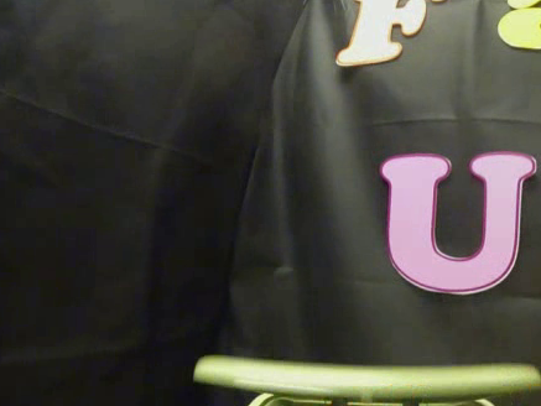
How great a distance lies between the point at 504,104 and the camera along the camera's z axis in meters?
0.61

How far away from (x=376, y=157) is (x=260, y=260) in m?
0.36

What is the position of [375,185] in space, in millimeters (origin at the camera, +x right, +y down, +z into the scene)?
(207, -41, 756)

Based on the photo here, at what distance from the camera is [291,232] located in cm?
87.8

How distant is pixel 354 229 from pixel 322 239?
82 mm

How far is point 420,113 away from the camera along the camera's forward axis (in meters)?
0.72

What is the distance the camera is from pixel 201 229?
2.548 ft

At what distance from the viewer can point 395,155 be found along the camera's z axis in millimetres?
738

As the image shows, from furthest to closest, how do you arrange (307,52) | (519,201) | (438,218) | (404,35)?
(307,52), (404,35), (438,218), (519,201)

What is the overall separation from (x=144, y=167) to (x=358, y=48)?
56.2cm

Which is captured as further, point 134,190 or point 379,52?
point 379,52

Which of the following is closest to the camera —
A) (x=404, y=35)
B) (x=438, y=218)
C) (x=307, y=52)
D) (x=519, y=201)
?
(x=519, y=201)

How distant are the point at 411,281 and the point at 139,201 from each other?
51.6 centimetres

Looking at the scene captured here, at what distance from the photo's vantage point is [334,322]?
2.562 feet

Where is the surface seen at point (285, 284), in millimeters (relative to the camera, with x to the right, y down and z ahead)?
(28, 203, 870)

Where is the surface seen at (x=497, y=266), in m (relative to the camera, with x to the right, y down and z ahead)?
(0.380, 0.123, 0.574)

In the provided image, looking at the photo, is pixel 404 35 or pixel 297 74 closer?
pixel 404 35

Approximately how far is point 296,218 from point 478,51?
56.4cm

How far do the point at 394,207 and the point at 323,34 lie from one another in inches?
21.94

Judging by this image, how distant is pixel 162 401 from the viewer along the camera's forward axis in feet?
2.17

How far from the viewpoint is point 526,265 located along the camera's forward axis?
0.54 metres

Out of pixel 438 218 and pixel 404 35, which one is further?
pixel 404 35

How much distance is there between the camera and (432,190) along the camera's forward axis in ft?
2.20
